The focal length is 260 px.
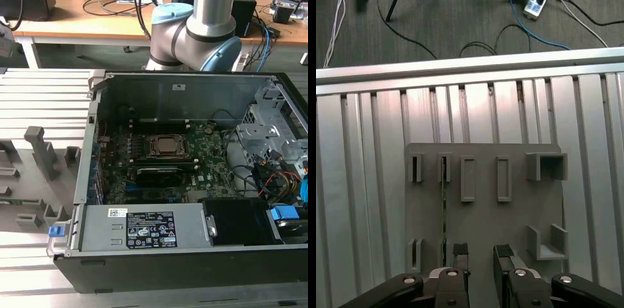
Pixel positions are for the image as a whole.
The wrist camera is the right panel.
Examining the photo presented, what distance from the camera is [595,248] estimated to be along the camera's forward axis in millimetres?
346

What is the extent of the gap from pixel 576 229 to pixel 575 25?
120.9 centimetres

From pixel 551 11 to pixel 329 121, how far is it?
1.24m

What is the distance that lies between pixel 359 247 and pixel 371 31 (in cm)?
114.7

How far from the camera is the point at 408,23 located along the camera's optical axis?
3.903 ft

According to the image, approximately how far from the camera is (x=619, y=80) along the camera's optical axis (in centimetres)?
35.9

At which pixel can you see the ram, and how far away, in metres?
(445, 205), 0.328 metres

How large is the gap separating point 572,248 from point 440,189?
196 millimetres

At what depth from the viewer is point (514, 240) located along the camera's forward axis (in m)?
0.33

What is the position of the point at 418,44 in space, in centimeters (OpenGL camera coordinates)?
(-24.1, 51.1, -118.5)

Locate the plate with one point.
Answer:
(482, 212)

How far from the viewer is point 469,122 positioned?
1.130 feet

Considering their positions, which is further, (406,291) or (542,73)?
(542,73)

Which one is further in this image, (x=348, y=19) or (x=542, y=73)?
(x=348, y=19)

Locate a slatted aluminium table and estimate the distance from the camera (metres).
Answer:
(325, 193), 0.330 metres

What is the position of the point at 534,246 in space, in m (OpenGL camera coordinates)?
(0.078, -0.110, -0.303)

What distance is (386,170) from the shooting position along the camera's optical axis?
336 millimetres

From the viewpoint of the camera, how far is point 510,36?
121.0 cm

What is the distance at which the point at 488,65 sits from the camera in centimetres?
34.8
